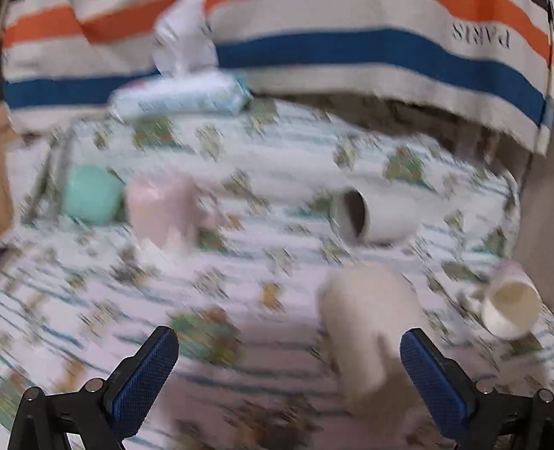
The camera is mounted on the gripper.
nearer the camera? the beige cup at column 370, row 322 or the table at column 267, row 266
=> the beige cup
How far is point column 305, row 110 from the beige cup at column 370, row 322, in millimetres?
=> around 394mm
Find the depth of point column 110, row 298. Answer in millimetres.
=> around 223mm
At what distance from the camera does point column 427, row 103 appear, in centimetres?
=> around 34.8cm
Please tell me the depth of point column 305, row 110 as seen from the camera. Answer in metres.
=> around 0.443m
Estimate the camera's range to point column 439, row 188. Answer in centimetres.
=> around 38.9cm
